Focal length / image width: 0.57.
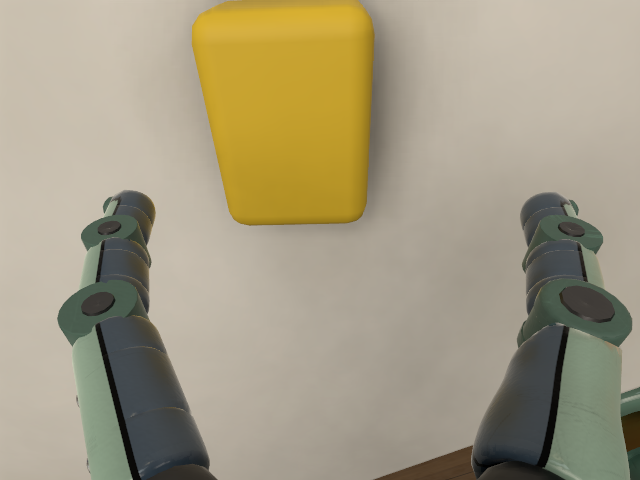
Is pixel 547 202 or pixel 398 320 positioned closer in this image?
pixel 547 202

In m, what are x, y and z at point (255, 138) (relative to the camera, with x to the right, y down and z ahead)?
(-0.021, -0.033, 0.123)

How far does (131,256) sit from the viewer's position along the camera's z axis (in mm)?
71

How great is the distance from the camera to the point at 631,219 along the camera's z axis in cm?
18.7

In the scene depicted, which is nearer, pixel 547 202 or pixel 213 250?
pixel 547 202

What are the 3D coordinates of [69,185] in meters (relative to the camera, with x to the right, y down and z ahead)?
(-0.120, -0.026, 0.179)

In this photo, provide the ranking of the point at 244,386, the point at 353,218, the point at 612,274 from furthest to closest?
the point at 244,386
the point at 612,274
the point at 353,218

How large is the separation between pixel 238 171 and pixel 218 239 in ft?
0.248

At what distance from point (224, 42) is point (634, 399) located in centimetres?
49.4

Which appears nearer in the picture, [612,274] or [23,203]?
[23,203]

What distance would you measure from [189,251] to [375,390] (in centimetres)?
17.8

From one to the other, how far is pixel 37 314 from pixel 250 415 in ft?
0.571

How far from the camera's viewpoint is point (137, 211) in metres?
0.084

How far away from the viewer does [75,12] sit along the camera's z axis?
13.5cm

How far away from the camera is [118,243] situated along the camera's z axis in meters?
0.072

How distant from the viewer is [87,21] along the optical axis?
0.447ft

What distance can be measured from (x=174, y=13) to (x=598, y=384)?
6.25 inches

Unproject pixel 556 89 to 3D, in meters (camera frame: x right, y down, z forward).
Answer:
(0.094, -0.060, 0.149)

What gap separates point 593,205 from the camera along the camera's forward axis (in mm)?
182

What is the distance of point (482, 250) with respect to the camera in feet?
0.656

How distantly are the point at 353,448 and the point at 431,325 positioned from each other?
182 mm

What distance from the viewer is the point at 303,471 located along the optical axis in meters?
0.382

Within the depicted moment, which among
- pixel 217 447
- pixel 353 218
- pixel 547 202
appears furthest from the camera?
pixel 217 447
